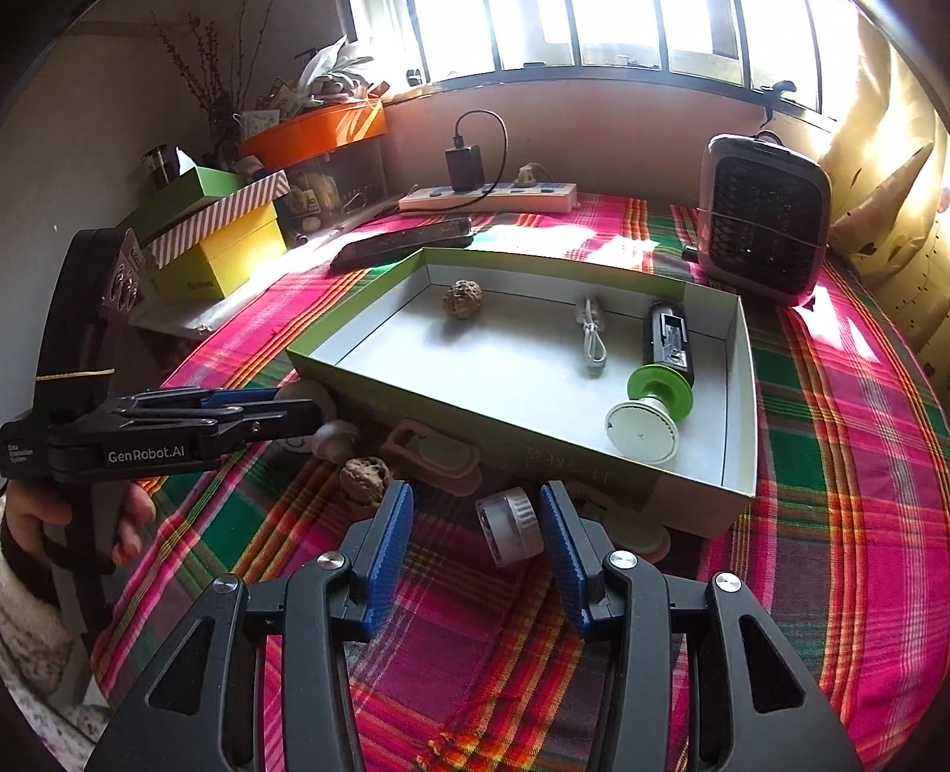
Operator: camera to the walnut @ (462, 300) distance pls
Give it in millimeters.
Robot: 235 mm.
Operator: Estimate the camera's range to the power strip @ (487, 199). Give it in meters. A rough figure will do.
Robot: 0.44 m.
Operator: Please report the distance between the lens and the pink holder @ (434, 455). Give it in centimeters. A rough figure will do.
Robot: 15 cm.
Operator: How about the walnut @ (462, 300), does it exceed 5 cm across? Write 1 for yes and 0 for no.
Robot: 0
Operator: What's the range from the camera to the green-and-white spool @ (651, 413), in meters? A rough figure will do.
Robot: 0.14 m.
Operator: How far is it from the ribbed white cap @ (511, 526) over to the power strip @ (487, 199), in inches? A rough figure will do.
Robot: 17 in.
